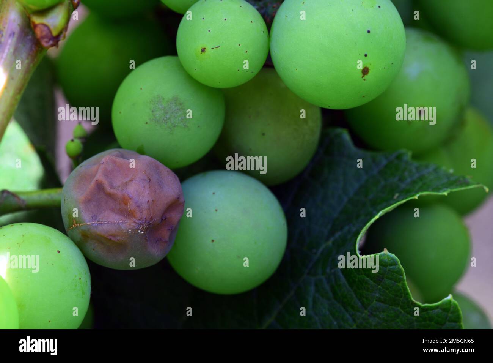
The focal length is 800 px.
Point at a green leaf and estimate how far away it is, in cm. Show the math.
Position in the image: (307, 256)
Opposite edges: (112, 321), (473, 185)
Span in pixels = sqrt((473 - 112)^2 + (321 - 185)^2) = 386 px
Actual span ≈ 4.8 cm
Distance = focal length * actual span / span in pixels = 800 * 4.8 / 386 = 9.9 cm
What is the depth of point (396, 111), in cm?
10.2
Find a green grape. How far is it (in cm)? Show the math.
Position in the image: (228, 232)
Opposite edges: (221, 292), (236, 172)
Span in pixels = sqrt((236 - 221)^2 + (292 - 172)^2) = 121 px
Actual span ≈ 1.3 cm
Distance = focal length * actual span / span in pixels = 800 * 1.3 / 121 = 8.6 cm
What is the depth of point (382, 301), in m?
0.09
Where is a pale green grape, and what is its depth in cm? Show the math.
Position in the image: (412, 92)
Opposite edges: (377, 149), (455, 52)
Span in pixels = sqrt((455 - 377)^2 + (149 - 52)^2) = 124 px
Actual span ≈ 1.6 cm
Distance = focal length * actual span / span in pixels = 800 * 1.6 / 124 = 10.3 cm
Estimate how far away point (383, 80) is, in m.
0.08
